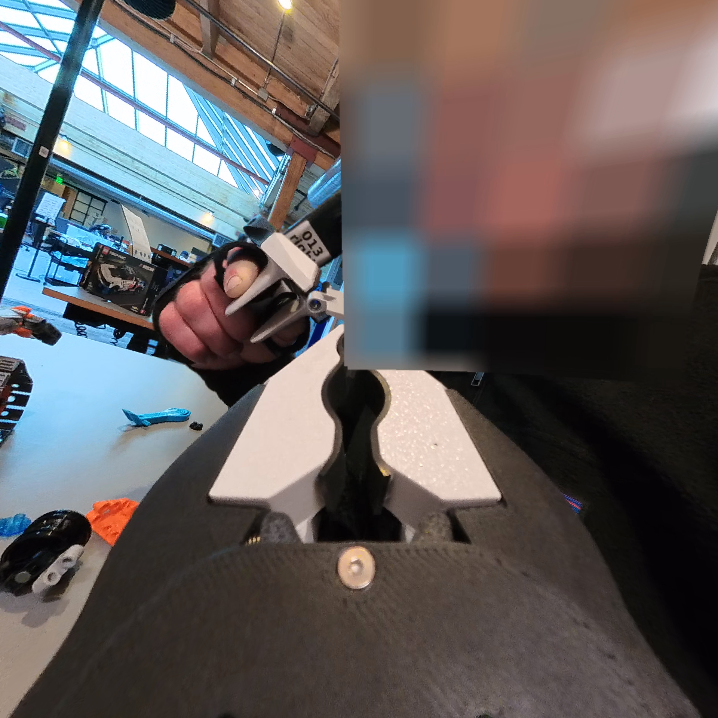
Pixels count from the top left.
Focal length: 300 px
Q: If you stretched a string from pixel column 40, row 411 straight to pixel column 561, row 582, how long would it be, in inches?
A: 17.5 inches
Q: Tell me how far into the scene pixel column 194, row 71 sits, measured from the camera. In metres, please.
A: 3.237 metres
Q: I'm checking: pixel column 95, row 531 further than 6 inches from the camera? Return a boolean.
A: true
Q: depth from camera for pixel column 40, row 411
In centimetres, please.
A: 30.9 centimetres
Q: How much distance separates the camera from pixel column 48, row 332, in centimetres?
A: 28.9 centimetres
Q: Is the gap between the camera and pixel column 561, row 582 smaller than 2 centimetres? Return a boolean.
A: false
